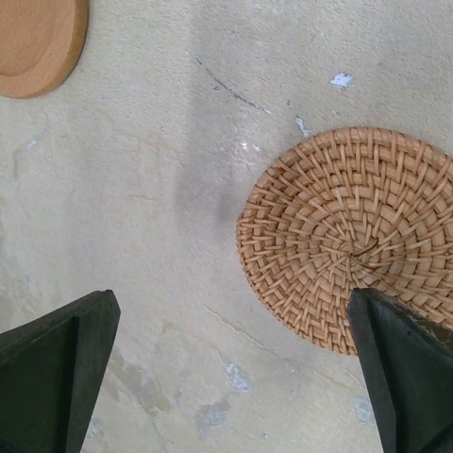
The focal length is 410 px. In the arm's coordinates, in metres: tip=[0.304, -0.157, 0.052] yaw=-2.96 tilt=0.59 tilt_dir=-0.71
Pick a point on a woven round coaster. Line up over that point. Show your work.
Woven round coaster: at (365, 216)
Spot straight below the gripper: (267, 262)
Error right in the image ≈ 0.038 m
Error up in the image ≈ 0.026 m
Image right, in the arm's axes = (cos(yaw), sin(yaw)) = (cos(-2.96), sin(-2.96)) = (-0.984, -0.181)
Image up, in the arm's axes = (-sin(yaw), cos(yaw)) = (0.181, -0.984)
Move = error right × image right + error up × image up = 0.038 × (-0.984, -0.181) + 0.026 × (0.181, -0.984) = (-0.033, -0.032) m
Target = tip + move = (0.304, -0.157) + (-0.033, -0.032) = (0.271, -0.189) m
Length of the move = √((-0.033)² + (-0.032)²) = 0.046 m
Already lined up (within 0.02 m)? 0.046 ≥ 0.02, so no
